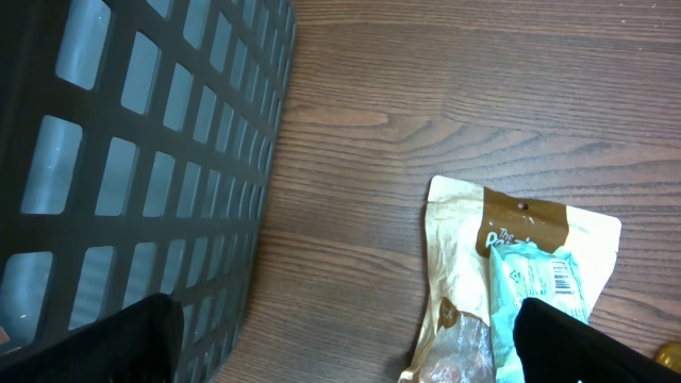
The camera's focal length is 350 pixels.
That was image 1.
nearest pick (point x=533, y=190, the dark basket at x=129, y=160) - The dark basket at x=129, y=160.
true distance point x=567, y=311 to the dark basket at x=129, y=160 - 283 mm.
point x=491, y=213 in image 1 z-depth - 276 mm.
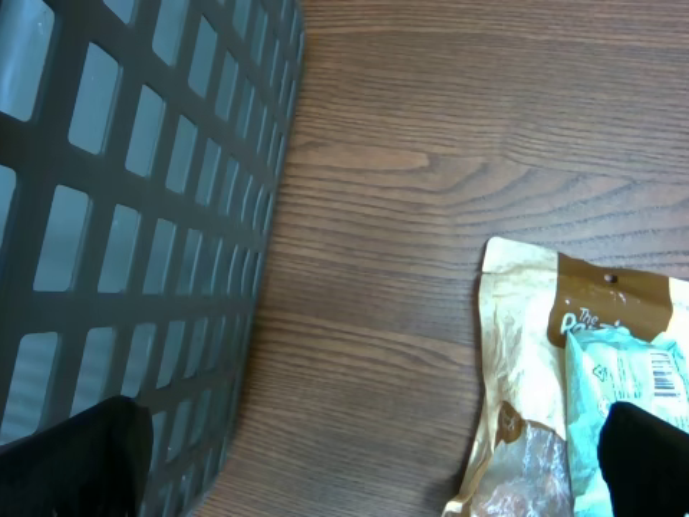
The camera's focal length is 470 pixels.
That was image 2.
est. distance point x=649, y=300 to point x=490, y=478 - 141 mm.
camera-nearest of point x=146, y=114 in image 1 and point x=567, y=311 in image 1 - Point x=146, y=114 in image 1.
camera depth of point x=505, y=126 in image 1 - 301 mm.
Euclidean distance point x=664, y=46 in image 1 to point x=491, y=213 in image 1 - 206 mm.
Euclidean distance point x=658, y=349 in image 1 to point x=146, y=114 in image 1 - 380 mm.
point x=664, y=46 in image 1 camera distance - 288 mm.
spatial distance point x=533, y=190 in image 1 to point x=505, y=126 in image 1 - 61 mm.
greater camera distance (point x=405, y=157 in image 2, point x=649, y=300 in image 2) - Point x=405, y=157 in image 2.
